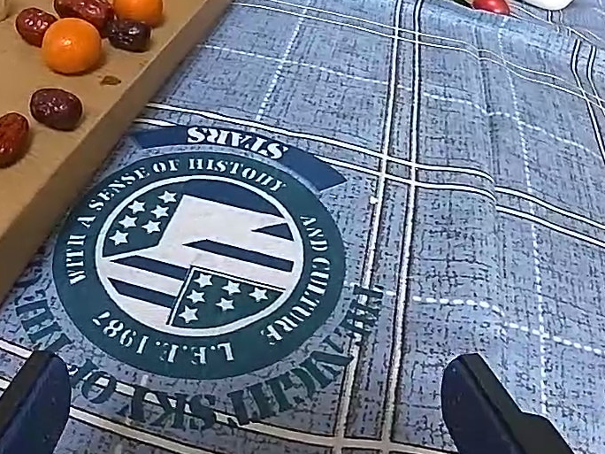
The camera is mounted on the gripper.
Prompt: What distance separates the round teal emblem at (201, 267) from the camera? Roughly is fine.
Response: 21 cm

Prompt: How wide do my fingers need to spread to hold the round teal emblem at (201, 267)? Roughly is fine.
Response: 12 cm

